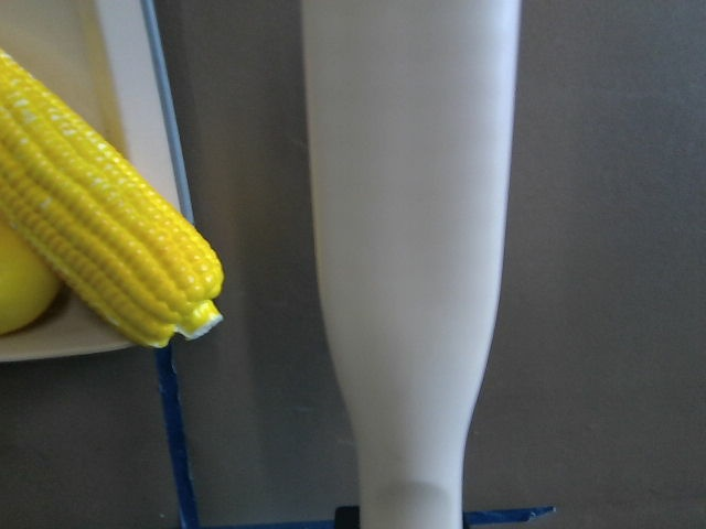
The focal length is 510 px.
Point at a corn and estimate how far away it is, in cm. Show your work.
Position in the image: (116, 241)
Edge pixels: (41, 254), (130, 164)
Size in the image = sqrt((130 - 41)**2 + (254 - 164)**2) = 127 px
Real size ~ 4.9 cm
Depth = focal length * real size / size in the image = 510 * 4.9 / 127 = 19.7 cm
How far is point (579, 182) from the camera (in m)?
0.249
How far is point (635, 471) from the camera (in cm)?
30.1
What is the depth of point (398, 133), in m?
0.119
